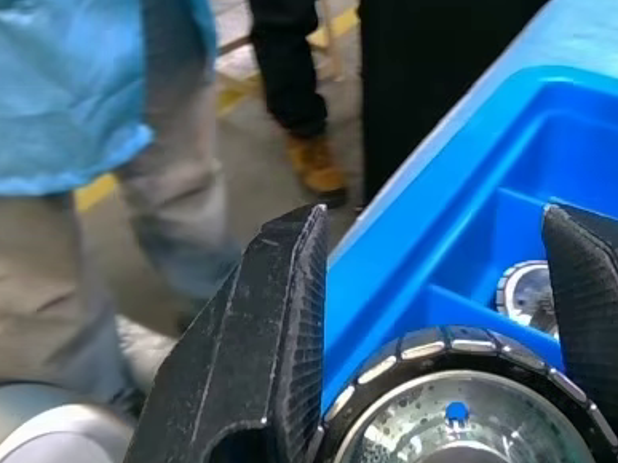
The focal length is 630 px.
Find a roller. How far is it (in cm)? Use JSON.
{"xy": [460, 454], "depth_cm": 7.1}
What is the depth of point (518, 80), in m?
0.230
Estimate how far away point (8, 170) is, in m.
0.549
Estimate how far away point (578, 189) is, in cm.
23.3
